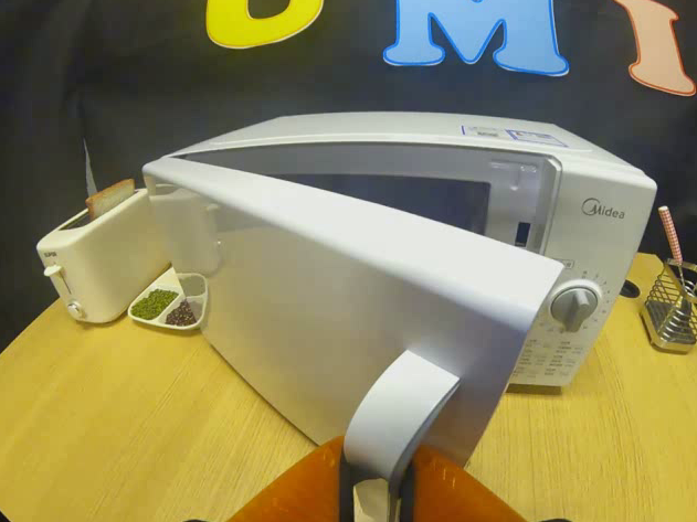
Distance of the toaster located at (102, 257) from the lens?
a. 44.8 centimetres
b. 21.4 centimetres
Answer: a
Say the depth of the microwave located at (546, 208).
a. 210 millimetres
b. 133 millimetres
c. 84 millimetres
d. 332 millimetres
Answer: a
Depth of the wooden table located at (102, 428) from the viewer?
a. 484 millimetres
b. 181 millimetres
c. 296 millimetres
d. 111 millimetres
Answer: c
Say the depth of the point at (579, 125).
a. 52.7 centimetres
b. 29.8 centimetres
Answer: a
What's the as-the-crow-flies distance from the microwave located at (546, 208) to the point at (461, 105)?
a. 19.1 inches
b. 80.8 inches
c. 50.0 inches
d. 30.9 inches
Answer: a
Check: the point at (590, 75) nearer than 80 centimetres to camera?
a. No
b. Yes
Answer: b
